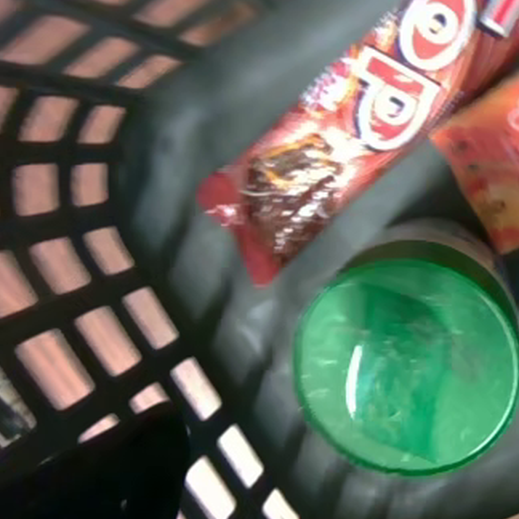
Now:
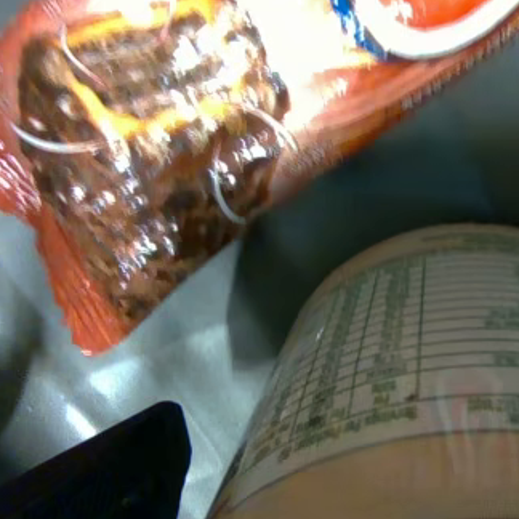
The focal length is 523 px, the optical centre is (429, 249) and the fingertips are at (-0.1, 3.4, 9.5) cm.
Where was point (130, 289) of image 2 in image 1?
[280, 250]
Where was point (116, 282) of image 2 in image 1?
[274, 247]
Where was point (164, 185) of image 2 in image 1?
[296, 205]
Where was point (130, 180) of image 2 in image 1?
[283, 204]
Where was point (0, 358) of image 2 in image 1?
[214, 298]
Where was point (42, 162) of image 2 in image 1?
[249, 201]
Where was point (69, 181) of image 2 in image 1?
[259, 207]
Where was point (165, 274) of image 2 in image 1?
[296, 243]
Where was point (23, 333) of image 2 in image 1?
[223, 287]
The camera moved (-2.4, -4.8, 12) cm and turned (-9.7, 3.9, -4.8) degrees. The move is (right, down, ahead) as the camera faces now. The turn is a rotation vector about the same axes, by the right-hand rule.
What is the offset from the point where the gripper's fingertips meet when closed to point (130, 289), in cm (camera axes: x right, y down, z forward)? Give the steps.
In image 1: (280, 250)
Lens distortion: small
Corrected for the turn = (280, 250) rotated by (9.7, -3.9, 4.8) degrees = (242, 145)
Disparity in y = 145 - 289 = -144 px
Pixels from centre = 145 - 249 = -104 px
Depth = (focal length * move down - pixels from centre * move ahead) / disparity = (523 * (-4.8) - (-104) * 12) / (-144) = (-2510.4 - (-1248)) / (-144) = -1262.4 / (-144) = 8.8 cm
Right of the camera = (x - centre x) * depth / focal length = (130 - 429) * 8.8 / 523 = -5.0 cm
Down from the camera = (y - centre y) * depth / focal length = (289 - 249) * 8.8 / 523 = 0.7 cm
From the fingertips = (right, down, depth) - fingertips = (-5.0, 0.7, 8.8) - (-0.1, 3.4, 9.5) = (-4.9, -2.7, -0.7) cm
Is that point where the fingertips would close? no
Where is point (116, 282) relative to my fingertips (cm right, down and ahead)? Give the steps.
In image 1: (274, 247)
Lens distortion: small
Corrected for the turn = (274, 247) rotated by (9.7, -3.9, 4.8) degrees = (236, 141)
Disparity in y = 141 - 282 = -141 px
Pixels from centre = 141 - 249 = -108 px
Depth = (focal length * move down - pixels from centre * move ahead) / disparity = (523 * (-4.8) - (-108) * 12) / (-141) = (-2510.4 - (-1296)) / (-141) = -1214.4 / (-141) = 8.6 cm
Right of the camera = (x - centre x) * depth / focal length = (116 - 429) * 8.6 / 523 = -5.1 cm
Down from the camera = (y - centre y) * depth / focal length = (282 - 249) * 8.6 / 523 = 0.5 cm
From the fingertips = (right, down, depth) - fingertips = (-5.1, 0.5, 8.6) - (-0.1, 3.4, 9.5) = (-5.0, -2.9, -0.9) cm
Is that point where the fingertips would close? no
